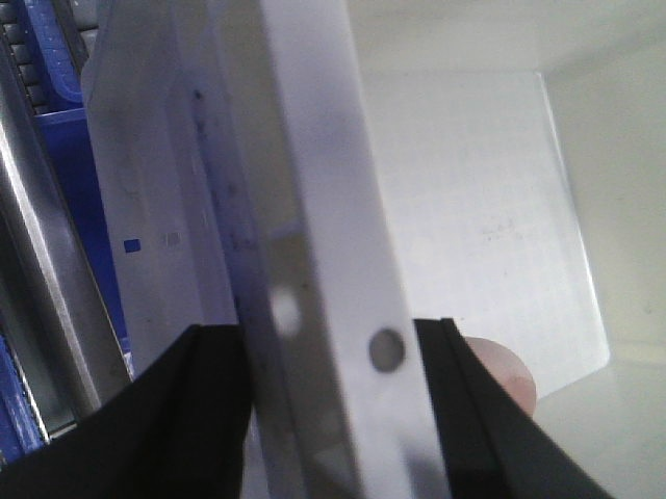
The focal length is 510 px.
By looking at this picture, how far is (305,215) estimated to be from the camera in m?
0.076

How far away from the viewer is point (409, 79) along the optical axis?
35.3 cm

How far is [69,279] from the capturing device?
302 millimetres

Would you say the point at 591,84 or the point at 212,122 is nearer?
the point at 212,122

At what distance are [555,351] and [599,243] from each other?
0.094 metres

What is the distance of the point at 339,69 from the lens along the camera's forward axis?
8.1cm

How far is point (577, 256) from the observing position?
16.30 inches

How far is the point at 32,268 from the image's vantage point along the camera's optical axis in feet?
0.978

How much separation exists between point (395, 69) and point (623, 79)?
6.83 inches

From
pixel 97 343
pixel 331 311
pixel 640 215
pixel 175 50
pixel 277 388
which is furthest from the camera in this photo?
pixel 640 215

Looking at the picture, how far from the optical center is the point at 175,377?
0.089 m

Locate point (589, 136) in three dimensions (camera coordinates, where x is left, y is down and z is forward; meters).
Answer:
(-0.209, -0.070, 0.402)

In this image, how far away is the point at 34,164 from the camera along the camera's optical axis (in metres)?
0.312

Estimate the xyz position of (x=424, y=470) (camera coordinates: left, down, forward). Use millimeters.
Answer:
(-14, 34, 71)

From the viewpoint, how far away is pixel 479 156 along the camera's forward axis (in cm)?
37.6

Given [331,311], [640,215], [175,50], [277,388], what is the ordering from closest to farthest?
[331,311], [277,388], [175,50], [640,215]

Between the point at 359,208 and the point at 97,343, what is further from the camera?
the point at 97,343

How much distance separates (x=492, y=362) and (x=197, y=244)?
0.722 feet

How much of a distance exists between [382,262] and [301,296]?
14mm

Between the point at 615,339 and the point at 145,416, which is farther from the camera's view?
the point at 615,339

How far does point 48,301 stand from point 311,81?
0.899 feet

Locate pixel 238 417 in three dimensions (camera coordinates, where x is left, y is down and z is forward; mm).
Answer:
(15, 35, 93)

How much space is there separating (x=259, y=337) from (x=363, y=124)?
0.145 feet
